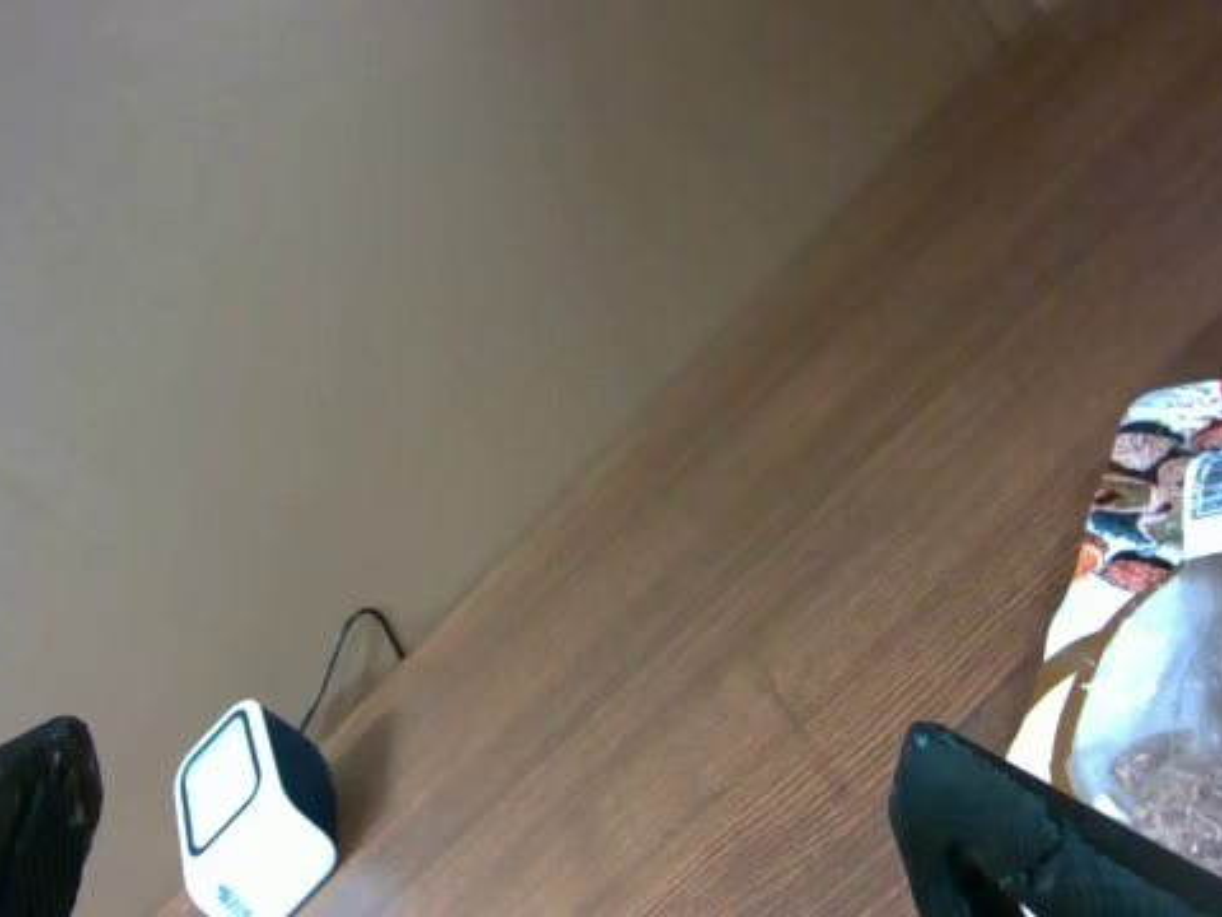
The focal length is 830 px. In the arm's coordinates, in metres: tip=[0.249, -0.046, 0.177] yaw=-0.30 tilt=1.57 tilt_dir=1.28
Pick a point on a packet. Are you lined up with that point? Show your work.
Packet: pixel (1169, 729)
Where the gripper would land if lowered straight down: below the image
Error right in the image ≈ 0.066 m
Error up in the image ≈ 0.089 m
Image right, in the arm's axes = (cos(yaw), sin(yaw)) = (cos(-0.30), sin(-0.30)) = (0.955, -0.296)
Image up, in the arm's axes = (-sin(yaw), cos(yaw)) = (0.296, 0.955)
Move = error right × image right + error up × image up = 0.066 × (0.955, -0.296) + 0.089 × (0.296, 0.955) = (0.089, 0.065) m
Target = tip + move = (0.249, -0.046) + (0.089, 0.065) = (0.338, 0.019) m
Length of the move = √(0.089² + 0.065²) = 0.110 m
Lined up (within 0.02 m)? 0.110 ≥ 0.02, so no
